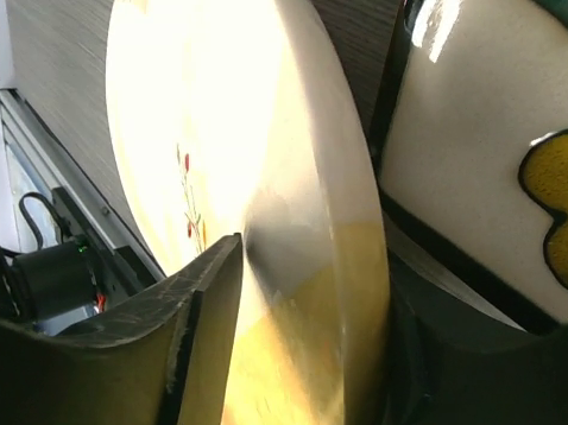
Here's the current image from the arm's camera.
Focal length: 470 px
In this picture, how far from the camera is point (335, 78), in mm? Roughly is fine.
105 mm.
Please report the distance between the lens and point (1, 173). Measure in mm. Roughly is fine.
672 mm.
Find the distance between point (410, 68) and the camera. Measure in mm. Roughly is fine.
99 mm.
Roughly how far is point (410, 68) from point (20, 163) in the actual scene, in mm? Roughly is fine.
621 mm.
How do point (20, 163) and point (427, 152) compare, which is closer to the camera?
Point (427, 152).
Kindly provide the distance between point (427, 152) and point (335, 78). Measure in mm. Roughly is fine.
27 mm.
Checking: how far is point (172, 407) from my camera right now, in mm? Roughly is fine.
81 mm.
